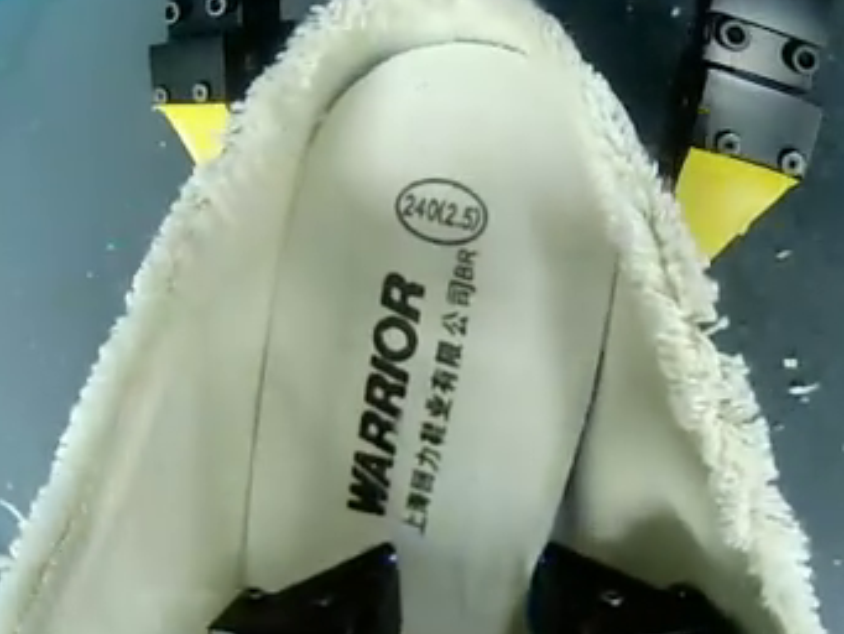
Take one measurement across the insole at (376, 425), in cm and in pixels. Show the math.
Physical size ~ 6.4 cm
Edge pixels: (259, 403), (570, 463)
Size in pixels = sqrt((570 - 259)**2 + (463 - 403)**2) = 317 px
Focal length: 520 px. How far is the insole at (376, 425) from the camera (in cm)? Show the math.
Distance = focal length * physical size / size in pixels = 520 * 6.4 / 317 = 10.5 cm
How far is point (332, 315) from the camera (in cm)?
10.0
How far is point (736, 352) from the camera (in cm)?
10.8
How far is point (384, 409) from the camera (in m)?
0.10
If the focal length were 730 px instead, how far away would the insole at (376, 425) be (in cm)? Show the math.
Distance = focal length * physical size / size in pixels = 730 * 6.4 / 317 = 14.7 cm
